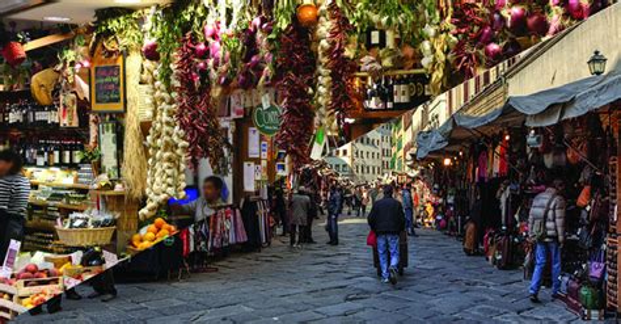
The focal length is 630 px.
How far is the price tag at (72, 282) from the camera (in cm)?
301.0
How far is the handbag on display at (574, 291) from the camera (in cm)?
662.3
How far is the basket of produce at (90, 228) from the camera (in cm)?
308.0
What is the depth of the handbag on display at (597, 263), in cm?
638.3
